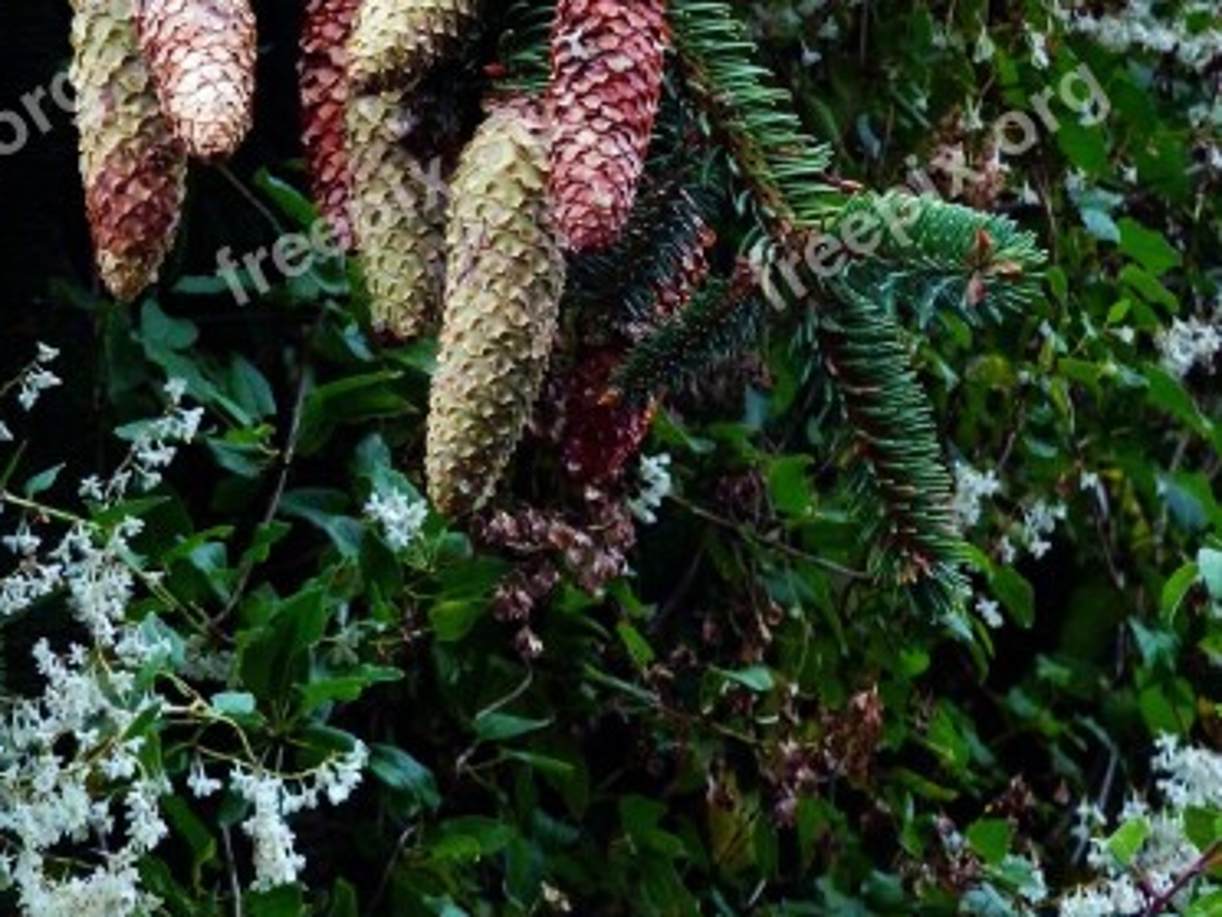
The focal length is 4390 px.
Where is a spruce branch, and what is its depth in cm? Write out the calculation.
Location: (888, 445)
Edges: (839, 294), (941, 603)
Apparent size = sqrt((941 - 839)^2 + (603 - 294)^2) = 325 px
Physical size: about 9.6 cm
Distance from the camera = focal length * physical size / apparent size = 4390 * 9.6 / 325 = 129.7 cm
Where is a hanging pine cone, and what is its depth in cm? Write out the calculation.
Location: (494, 310)
Edges: (468, 511), (520, 103)
Apparent size = sqrt((520 - 468)^2 + (511 - 103)^2) = 411 px
Physical size: about 11.2 cm
Distance from the camera = focal length * physical size / apparent size = 4390 * 11.2 / 411 = 119.6 cm
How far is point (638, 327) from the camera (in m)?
1.36
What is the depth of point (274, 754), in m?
1.89
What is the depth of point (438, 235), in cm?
125.1
